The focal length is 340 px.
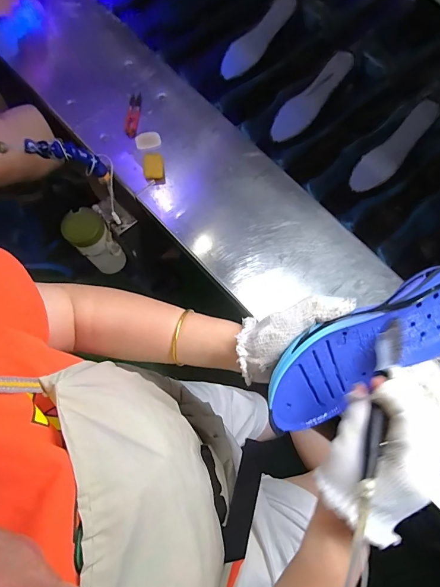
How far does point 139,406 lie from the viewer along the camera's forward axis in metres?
0.269

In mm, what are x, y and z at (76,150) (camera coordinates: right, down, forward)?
(-229, -225, 632)

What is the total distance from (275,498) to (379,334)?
0.363 metres

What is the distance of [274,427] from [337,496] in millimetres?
87

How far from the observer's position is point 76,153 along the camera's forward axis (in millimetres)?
633

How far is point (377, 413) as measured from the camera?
250 mm

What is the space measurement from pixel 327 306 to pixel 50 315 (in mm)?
247

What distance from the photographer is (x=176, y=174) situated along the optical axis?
70.4cm

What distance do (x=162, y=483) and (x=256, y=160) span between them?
611mm

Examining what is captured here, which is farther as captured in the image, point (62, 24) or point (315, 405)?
point (62, 24)

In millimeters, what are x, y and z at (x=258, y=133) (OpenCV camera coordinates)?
(88, -326, 777)

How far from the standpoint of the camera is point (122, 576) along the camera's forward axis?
0.581ft

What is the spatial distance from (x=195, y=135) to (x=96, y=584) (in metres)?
0.717

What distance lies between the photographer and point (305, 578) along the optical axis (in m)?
0.231

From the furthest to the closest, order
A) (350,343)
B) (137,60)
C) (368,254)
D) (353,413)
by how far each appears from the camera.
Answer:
(137,60), (368,254), (350,343), (353,413)

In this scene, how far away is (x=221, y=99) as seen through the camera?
0.839m

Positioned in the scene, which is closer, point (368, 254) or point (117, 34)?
point (368, 254)

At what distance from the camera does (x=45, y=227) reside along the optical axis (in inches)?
49.47

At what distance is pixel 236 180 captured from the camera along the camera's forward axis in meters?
0.687

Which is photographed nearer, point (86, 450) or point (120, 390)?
point (86, 450)

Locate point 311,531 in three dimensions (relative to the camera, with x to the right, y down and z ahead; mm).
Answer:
(74, 193, 244)

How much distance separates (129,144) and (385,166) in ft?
1.633

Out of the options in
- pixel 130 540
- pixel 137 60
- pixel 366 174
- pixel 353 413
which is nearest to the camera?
pixel 130 540
